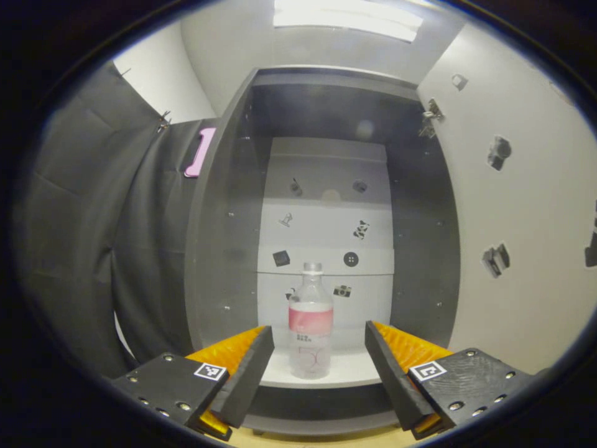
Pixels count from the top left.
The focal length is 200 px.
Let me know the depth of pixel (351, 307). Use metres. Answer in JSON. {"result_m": 0.467}
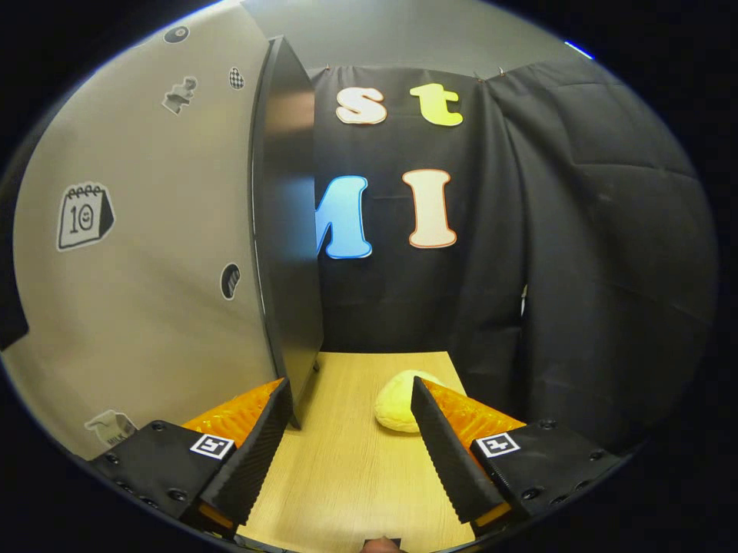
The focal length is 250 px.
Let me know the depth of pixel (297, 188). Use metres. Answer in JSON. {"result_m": 0.446}
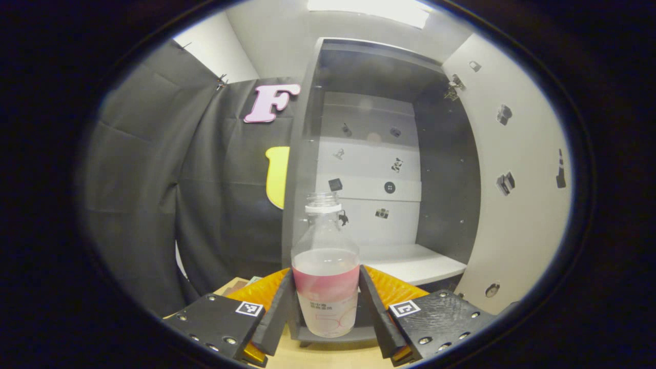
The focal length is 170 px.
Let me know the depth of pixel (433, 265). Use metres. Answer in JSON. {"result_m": 0.284}
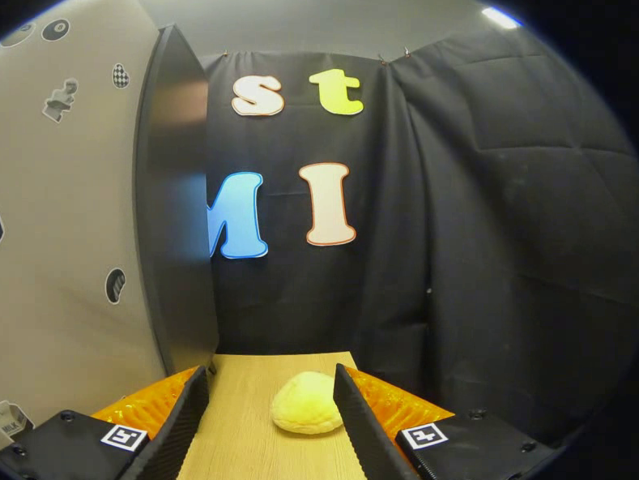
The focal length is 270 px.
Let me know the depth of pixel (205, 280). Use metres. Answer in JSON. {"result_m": 0.540}
